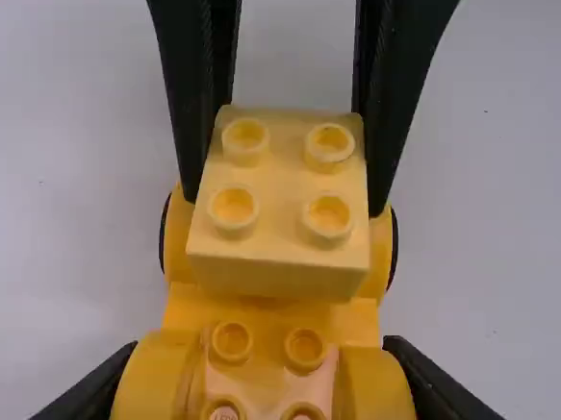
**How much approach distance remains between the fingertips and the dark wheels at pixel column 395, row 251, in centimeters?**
1.7 cm along the approach axis.

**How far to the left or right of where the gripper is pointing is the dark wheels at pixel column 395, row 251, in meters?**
Looks like 0.035 m to the right.

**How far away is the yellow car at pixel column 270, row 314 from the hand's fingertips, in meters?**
About 0.013 m from the yellow car at pixel column 270, row 314.

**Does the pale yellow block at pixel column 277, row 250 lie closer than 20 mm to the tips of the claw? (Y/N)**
N

